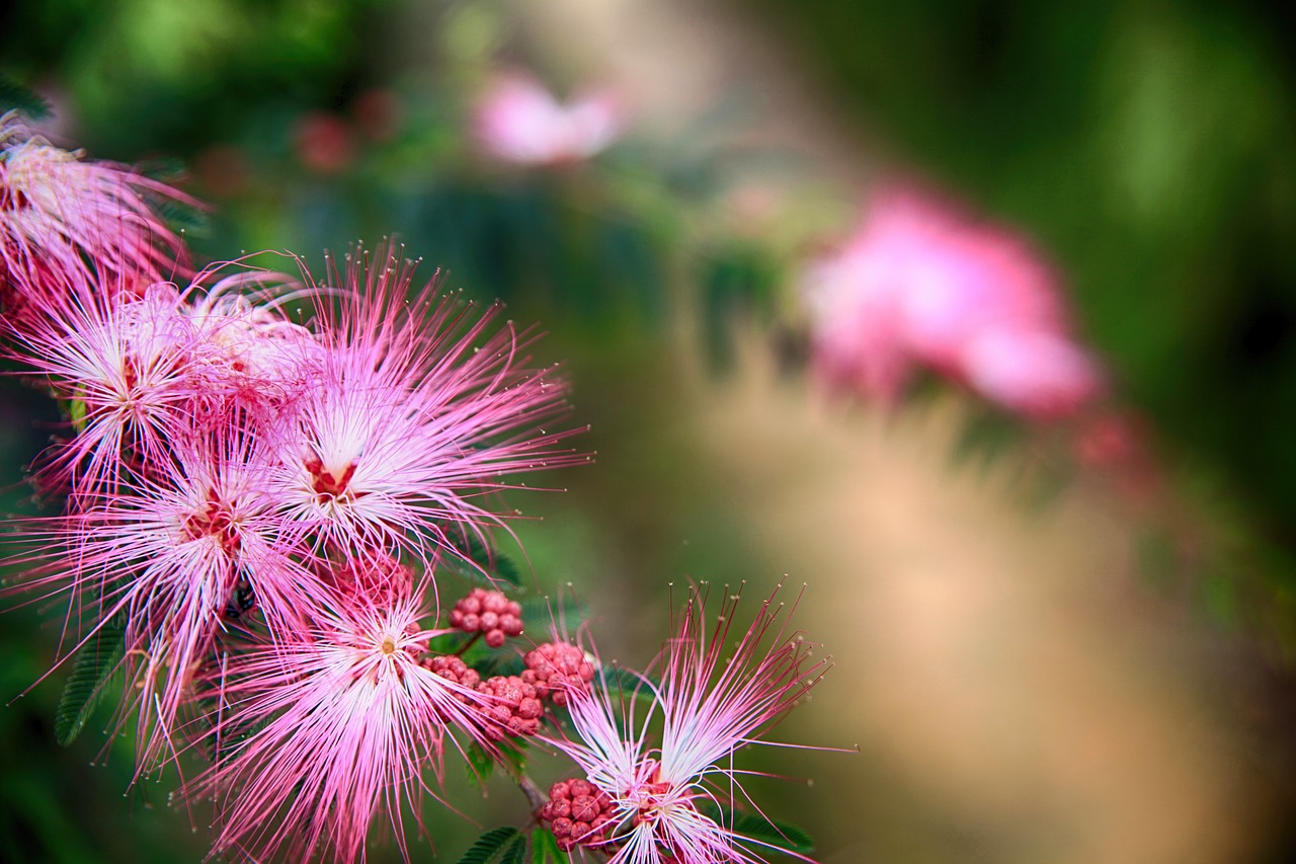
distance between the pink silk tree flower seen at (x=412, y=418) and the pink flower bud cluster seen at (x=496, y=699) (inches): 2
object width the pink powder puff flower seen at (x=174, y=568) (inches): 2
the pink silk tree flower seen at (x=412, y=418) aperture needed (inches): 2
